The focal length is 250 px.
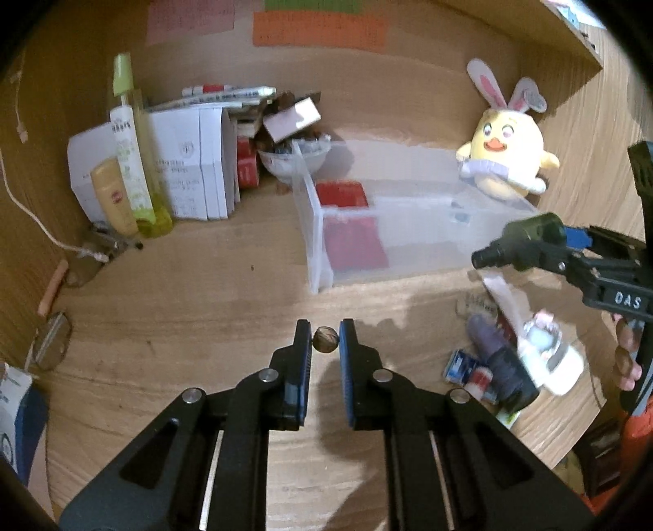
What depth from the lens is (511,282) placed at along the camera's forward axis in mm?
226

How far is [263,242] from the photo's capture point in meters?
0.249

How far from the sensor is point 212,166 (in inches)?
8.95

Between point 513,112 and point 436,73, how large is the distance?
6.16 inches

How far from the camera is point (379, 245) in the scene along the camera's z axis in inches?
7.31

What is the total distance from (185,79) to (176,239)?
262 millimetres

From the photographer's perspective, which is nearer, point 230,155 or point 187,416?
point 187,416

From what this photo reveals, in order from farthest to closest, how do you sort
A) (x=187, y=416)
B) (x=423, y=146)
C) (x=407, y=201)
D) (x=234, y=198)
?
(x=423, y=146) > (x=407, y=201) > (x=234, y=198) > (x=187, y=416)

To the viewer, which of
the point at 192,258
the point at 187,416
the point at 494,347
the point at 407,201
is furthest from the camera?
the point at 407,201

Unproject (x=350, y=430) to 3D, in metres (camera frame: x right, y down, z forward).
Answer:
(0.014, 0.100, 0.126)

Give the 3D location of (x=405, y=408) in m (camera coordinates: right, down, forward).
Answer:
(0.022, 0.040, 0.058)

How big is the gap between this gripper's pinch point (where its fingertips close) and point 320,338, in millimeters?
14

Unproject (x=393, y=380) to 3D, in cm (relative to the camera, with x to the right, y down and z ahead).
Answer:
(2.1, 3.7, 7.2)

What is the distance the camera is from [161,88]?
0.257m

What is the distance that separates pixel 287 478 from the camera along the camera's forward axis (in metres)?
0.101

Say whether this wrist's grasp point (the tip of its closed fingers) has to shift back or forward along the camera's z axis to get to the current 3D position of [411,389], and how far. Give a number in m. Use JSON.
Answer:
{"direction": "back", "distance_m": 0.064}

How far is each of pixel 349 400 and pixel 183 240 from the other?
0.252m

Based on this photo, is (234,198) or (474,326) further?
(234,198)

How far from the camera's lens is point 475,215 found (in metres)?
0.183

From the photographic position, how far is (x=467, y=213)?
7.03 inches

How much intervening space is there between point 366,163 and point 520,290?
241 millimetres

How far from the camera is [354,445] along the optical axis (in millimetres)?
118

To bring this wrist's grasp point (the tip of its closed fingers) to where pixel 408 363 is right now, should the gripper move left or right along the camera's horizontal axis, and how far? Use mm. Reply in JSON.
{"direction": "right", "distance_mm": 58}

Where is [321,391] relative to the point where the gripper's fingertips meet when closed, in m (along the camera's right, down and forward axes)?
(-0.003, 0.046, 0.014)

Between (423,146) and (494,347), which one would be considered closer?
(494,347)

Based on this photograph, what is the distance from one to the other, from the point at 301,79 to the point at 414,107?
0.204 meters

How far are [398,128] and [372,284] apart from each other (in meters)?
0.326
